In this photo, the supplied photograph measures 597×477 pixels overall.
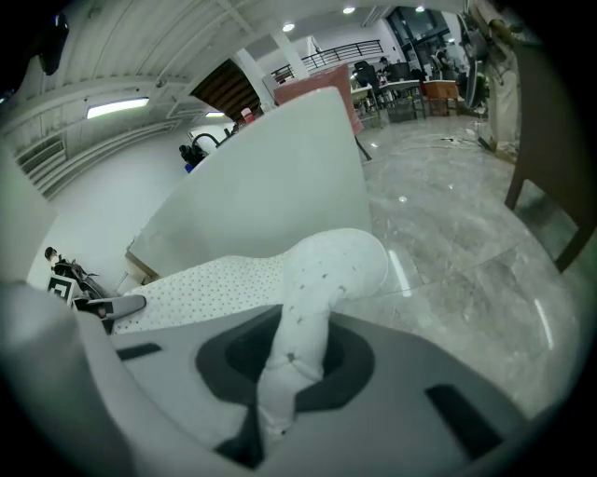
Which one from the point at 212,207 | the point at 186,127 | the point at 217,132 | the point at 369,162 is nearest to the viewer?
the point at 212,207

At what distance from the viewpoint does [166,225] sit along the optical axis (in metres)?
0.457

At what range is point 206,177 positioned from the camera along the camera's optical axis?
12.87 inches

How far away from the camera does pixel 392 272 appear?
1.433ft

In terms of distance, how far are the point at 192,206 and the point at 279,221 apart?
11.33 inches

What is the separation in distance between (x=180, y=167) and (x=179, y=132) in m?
1.126

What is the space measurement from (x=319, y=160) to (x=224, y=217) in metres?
0.324

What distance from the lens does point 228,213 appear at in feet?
1.337

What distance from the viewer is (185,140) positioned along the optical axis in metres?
2.781

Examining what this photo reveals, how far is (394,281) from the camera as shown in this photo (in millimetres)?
412

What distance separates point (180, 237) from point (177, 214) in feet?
0.414

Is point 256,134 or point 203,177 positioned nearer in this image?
point 256,134

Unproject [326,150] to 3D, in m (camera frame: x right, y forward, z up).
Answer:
(0.075, 0.281, 0.198)

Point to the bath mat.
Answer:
[307, 306]

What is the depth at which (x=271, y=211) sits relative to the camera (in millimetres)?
399

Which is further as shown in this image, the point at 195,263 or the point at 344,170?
the point at 195,263

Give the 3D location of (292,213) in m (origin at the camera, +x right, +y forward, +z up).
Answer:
(-0.004, 0.400, 0.071)

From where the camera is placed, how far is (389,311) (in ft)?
1.054
